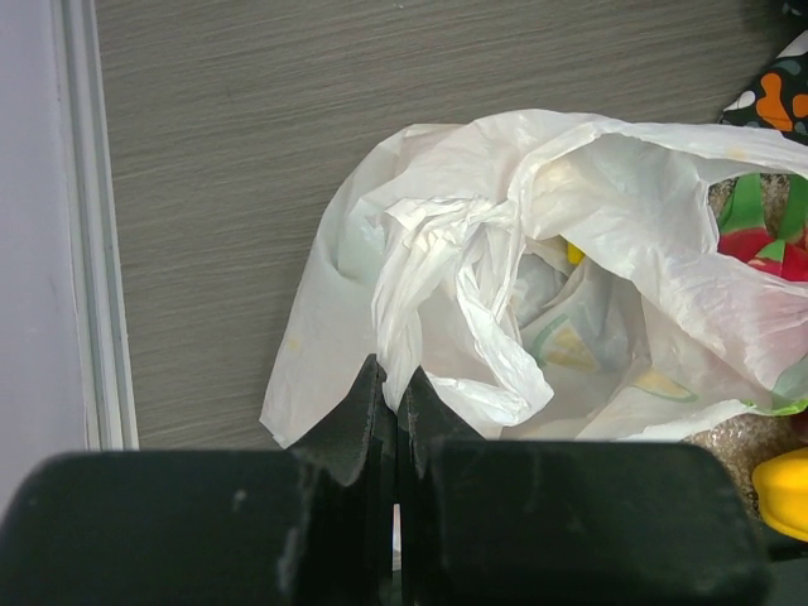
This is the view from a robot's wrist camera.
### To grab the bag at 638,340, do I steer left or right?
Right

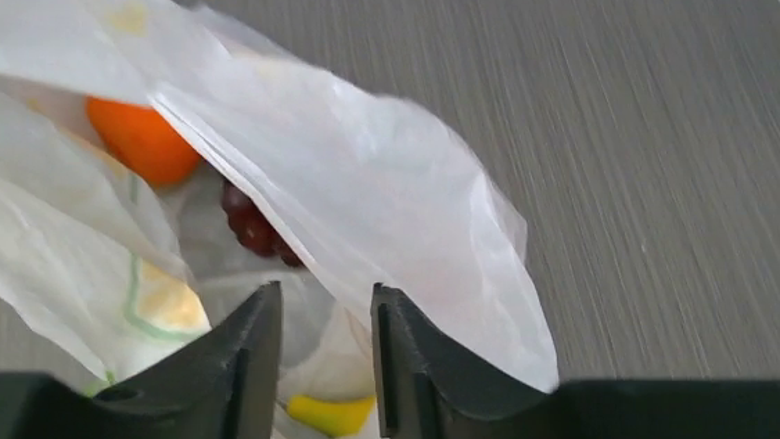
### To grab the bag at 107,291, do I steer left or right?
Left

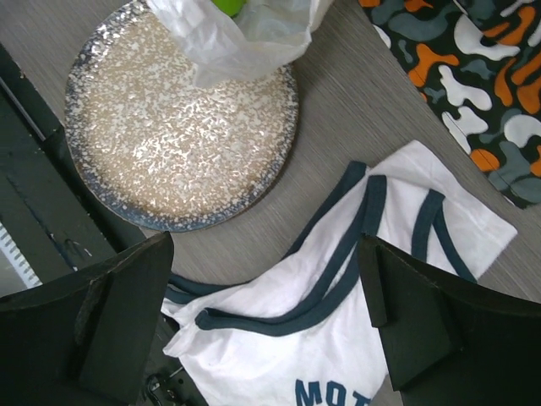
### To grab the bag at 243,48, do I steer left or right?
Left

